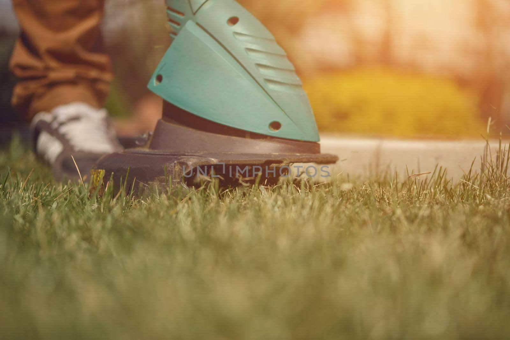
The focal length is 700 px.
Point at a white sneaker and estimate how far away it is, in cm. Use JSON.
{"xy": [73, 138], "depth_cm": 100.8}
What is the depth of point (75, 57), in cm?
109.6
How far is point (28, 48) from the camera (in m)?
1.104
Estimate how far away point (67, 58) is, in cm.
109.5
